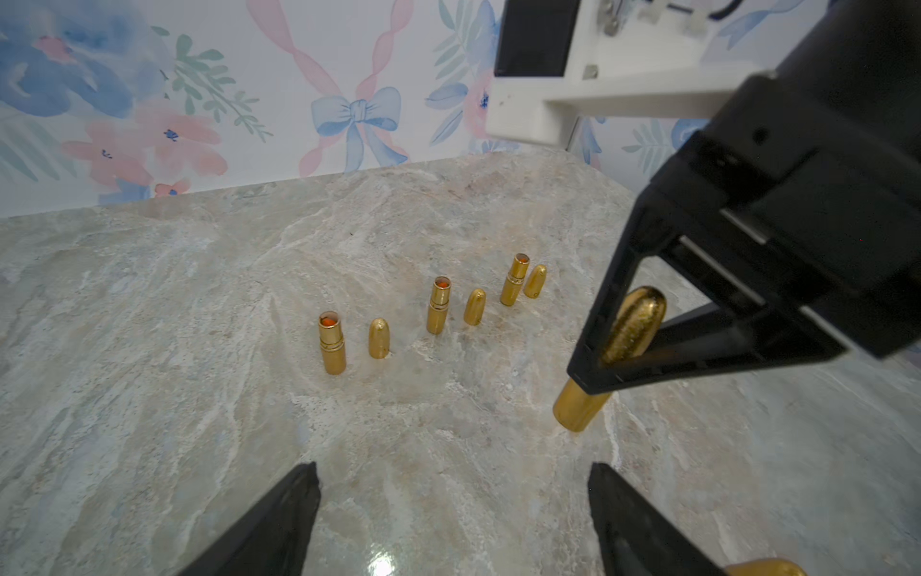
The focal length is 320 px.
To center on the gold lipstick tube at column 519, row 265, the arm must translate right.
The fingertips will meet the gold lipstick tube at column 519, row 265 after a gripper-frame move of 0.070 m right, 0.044 m down and 0.255 m forward.
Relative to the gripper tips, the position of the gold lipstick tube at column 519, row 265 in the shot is higher.
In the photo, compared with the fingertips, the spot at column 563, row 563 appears lower.
